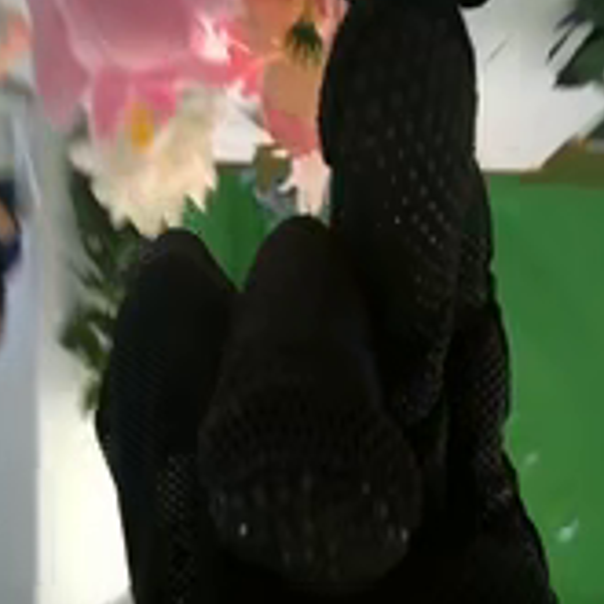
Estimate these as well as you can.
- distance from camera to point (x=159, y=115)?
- Point (x=159, y=115) sits about 0.5 ft away.
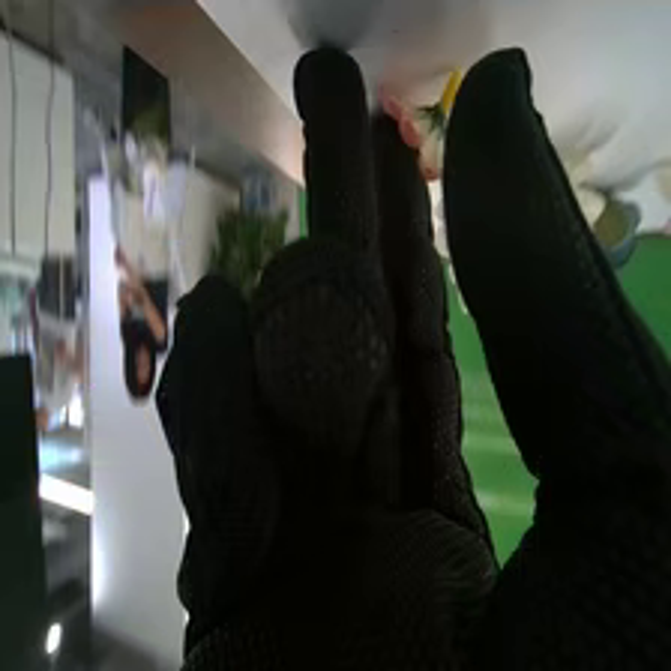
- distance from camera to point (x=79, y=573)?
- Point (x=79, y=573) sits about 10.3 ft away.
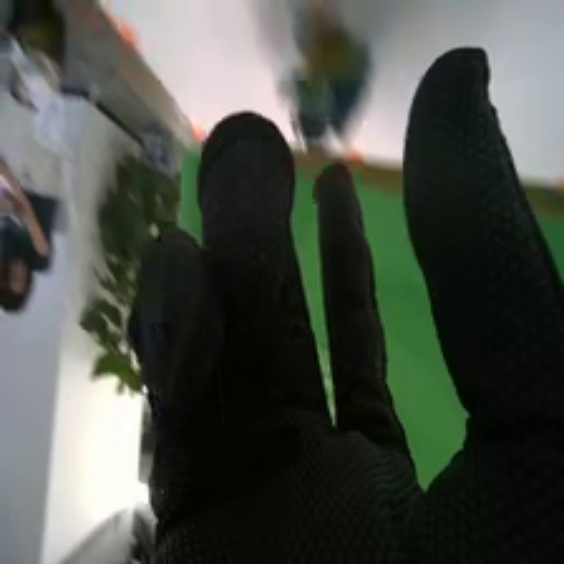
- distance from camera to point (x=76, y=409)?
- Point (x=76, y=409) sits about 8.3 ft away.
